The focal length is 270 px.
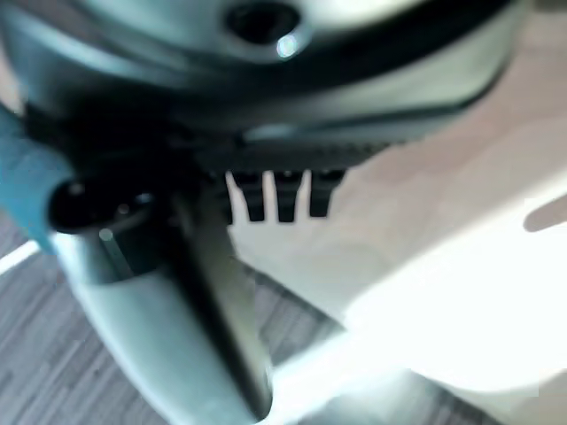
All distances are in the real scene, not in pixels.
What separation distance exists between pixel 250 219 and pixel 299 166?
0.085m

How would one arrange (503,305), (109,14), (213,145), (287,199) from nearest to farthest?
(109,14) → (213,145) → (287,199) → (503,305)

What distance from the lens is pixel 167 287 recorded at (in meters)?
0.067

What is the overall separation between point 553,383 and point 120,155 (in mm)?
323

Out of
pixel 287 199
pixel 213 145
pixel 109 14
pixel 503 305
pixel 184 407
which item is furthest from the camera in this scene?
pixel 503 305

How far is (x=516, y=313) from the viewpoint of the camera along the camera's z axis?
0.190 m

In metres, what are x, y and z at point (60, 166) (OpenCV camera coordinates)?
(-0.187, -0.046, 0.225)

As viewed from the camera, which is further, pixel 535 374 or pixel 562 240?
pixel 535 374

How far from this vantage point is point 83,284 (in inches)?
2.45

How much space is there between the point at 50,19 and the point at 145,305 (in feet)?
0.190

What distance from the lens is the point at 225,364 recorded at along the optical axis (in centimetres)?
8.4

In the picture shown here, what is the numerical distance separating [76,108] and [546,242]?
8.65 inches

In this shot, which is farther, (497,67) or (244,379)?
(244,379)

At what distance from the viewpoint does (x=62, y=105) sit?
5.1 cm

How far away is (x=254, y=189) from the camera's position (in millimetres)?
127

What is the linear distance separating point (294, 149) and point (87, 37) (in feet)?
0.136

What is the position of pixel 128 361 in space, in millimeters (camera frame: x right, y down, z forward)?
(-43, 39, 74)

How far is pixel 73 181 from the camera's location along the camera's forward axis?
6.2 centimetres

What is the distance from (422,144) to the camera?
177 mm

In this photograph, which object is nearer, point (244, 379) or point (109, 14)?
point (109, 14)

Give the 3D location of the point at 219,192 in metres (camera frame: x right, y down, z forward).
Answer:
(-0.028, -0.013, 0.116)

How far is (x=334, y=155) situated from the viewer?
6.7cm

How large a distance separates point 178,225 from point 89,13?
4.2 centimetres
